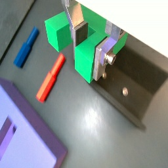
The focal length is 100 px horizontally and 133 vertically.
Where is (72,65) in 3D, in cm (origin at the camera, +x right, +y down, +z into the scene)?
(-2.4, -3.7, 26.2)

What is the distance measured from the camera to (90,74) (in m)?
0.140

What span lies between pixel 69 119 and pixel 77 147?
5.0 centimetres

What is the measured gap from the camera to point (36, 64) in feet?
0.957

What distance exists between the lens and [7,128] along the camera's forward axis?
0.773 feet

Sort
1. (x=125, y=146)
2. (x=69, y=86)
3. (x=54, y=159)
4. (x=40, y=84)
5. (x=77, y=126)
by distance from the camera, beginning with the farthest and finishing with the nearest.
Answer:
(x=40, y=84) → (x=69, y=86) → (x=77, y=126) → (x=125, y=146) → (x=54, y=159)

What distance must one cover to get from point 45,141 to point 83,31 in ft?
0.544

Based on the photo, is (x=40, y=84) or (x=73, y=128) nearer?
(x=73, y=128)

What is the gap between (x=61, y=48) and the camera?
18.0 centimetres

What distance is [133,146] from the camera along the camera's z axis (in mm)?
200

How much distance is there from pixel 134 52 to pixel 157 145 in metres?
0.137

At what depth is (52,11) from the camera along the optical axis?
309mm

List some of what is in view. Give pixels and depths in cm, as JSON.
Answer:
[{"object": "fixture", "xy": [134, 88], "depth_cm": 20.9}]

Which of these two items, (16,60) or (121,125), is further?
(16,60)

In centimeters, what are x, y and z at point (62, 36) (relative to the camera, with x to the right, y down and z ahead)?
(-3.3, -6.0, 17.0)

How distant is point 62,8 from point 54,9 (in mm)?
26

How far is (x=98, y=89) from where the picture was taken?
18.7 cm

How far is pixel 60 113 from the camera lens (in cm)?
24.9
